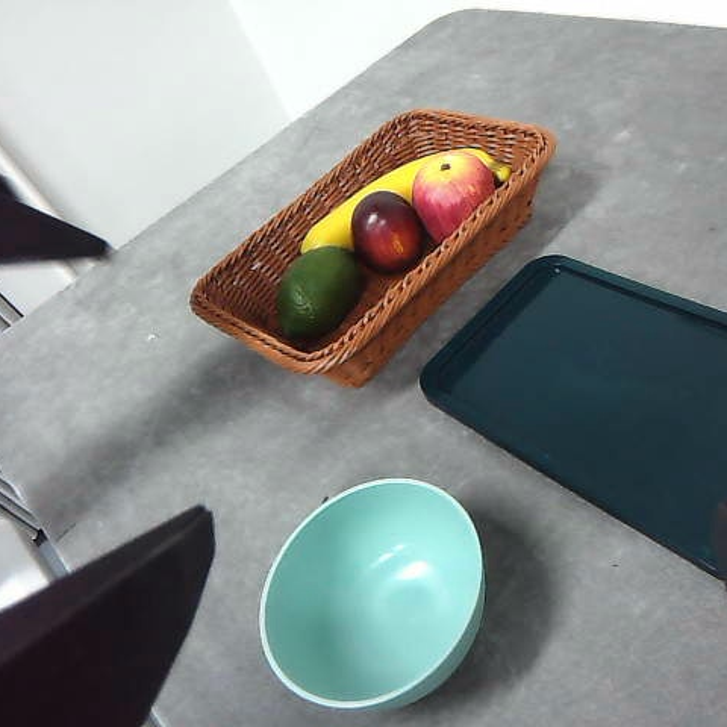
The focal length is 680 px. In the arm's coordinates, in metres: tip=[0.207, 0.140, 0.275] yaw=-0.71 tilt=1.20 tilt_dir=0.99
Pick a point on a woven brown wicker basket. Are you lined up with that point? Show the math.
Woven brown wicker basket: at (467, 244)
Spot straight below the gripper: below the image
Error right in the image ~ -0.054 m
Error up in the image ~ 0.362 m
Image right, in the arm's axes = (cos(yaw), sin(yaw)) = (cos(-0.71), sin(-0.71)) = (0.758, -0.652)
Image up, in the arm's axes = (-sin(yaw), cos(yaw)) = (0.652, 0.758)
Move = error right * image right + error up * image up = -0.054 * (0.758, -0.652) + 0.362 * (0.652, 0.758) = (0.195, 0.310) m
New position = tip + move = (0.207, 0.140) + (0.195, 0.310) = (0.402, 0.450) m
Length of the move = sqrt(0.195**2 + 0.310**2) = 0.366 m
Lined up (within 0.02 m)? 0.366 >= 0.02, so no
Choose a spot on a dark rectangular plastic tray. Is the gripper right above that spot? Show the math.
Dark rectangular plastic tray: at (655, 403)
Spot straight below the gripper: below the image
Error right in the image ~ 0.051 m
Error up in the image ~ 0.227 m
Image right, in the arm's axes = (cos(yaw), sin(yaw)) = (cos(-0.71), sin(-0.71)) = (0.758, -0.652)
Image up, in the arm's axes = (-sin(yaw), cos(yaw)) = (0.652, 0.758)
Move = error right * image right + error up * image up = 0.051 * (0.758, -0.652) + 0.227 * (0.652, 0.758) = (0.187, 0.139) m
New position = tip + move = (0.207, 0.140) + (0.187, 0.139) = (0.394, 0.279) m
Length of the move = sqrt(0.187**2 + 0.139**2) = 0.233 m
Lined up (within 0.02 m)? 0.233 >= 0.02, so no
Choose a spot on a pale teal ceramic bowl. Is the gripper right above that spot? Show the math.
Pale teal ceramic bowl: at (374, 594)
Spot straight below the gripper: below the image
Error right in the image ~ -0.129 m
Error up in the image ~ 0.125 m
Image right, in the arm's axes = (cos(yaw), sin(yaw)) = (cos(-0.71), sin(-0.71)) = (0.758, -0.652)
Image up, in the arm's axes = (-sin(yaw), cos(yaw)) = (0.652, 0.758)
Move = error right * image right + error up * image up = -0.129 * (0.758, -0.652) + 0.125 * (0.652, 0.758) = (-0.016, 0.179) m
New position = tip + move = (0.207, 0.140) + (-0.016, 0.179) = (0.191, 0.319) m
Length of the move = sqrt((-0.016)**2 + 0.179**2) = 0.180 m
Lined up (within 0.02 m)? 0.180 >= 0.02, so no
